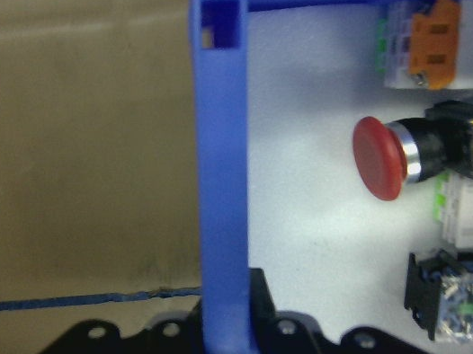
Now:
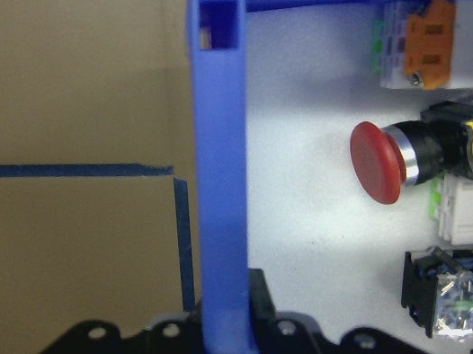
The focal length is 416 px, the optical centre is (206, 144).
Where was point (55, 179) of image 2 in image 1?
out of view
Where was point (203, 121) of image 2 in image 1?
moved
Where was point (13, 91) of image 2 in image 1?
out of view
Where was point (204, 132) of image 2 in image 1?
moved
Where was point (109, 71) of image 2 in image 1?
out of view
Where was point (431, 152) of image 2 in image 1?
moved
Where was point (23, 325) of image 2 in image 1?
out of view
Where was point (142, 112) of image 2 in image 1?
out of view
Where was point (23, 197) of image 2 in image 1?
out of view
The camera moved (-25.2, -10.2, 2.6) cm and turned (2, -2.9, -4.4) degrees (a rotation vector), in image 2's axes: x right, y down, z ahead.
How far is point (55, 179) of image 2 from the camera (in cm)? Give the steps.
Same point in image 1: out of view, so can't triangulate
Estimated depth ~ 31.2 cm
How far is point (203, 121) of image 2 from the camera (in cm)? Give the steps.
Same point in image 1: it moved, so can't triangulate
Estimated depth ~ 9.3 cm
